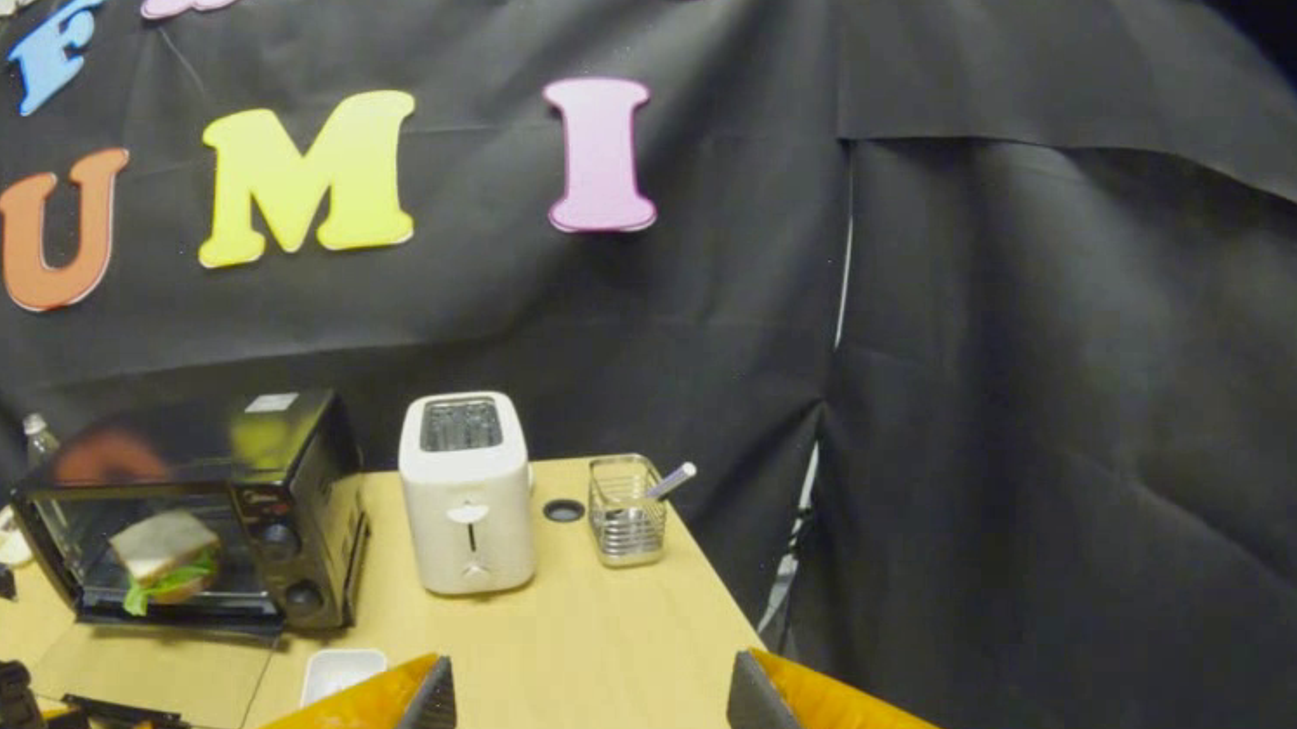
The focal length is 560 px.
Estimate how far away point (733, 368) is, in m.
0.90
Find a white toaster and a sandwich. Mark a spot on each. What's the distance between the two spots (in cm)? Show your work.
White toaster: pixel (467, 472), depth ≈ 50.6 cm
Sandwich: pixel (167, 551), depth ≈ 42.2 cm
Difference across the image ≈ 30.1 cm
Depth difference = 50.6 - 42.2 = 8.4 cm
Straight-line distance = √(difference across the image² + depth difference²) = √(30.1² + 8.4²) = 31.3 cm
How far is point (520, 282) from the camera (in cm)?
78.4
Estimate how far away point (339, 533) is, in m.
0.52
